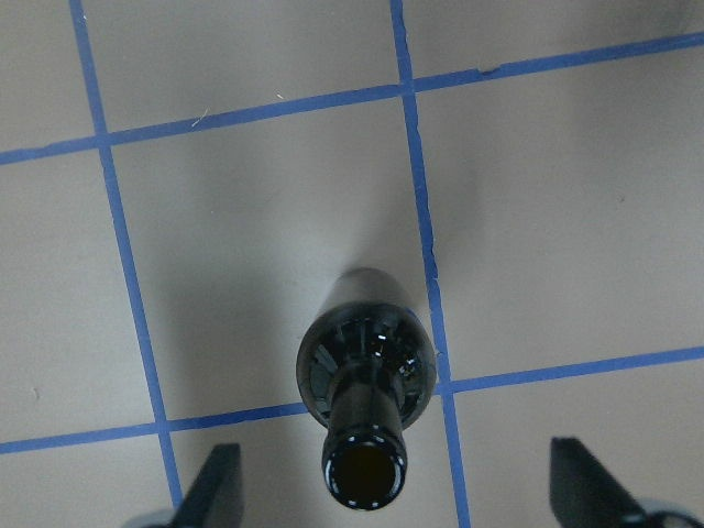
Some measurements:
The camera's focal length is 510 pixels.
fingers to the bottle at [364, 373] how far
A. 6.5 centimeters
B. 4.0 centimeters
A
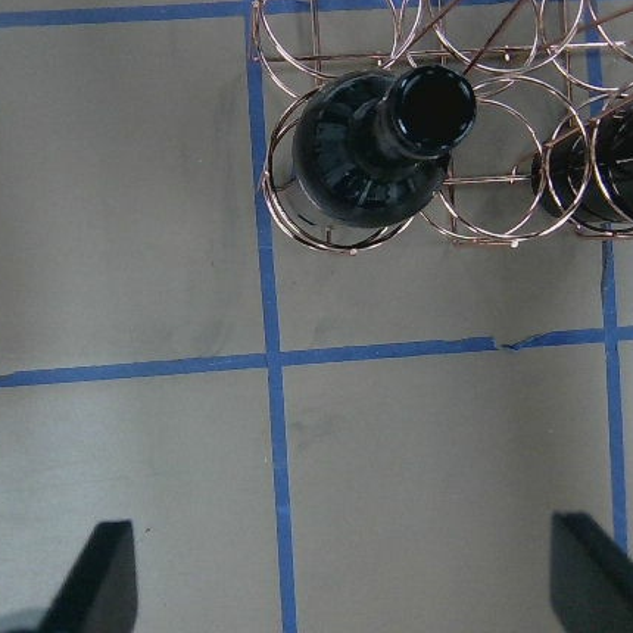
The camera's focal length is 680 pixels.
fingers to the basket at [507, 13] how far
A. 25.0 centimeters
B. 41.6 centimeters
B
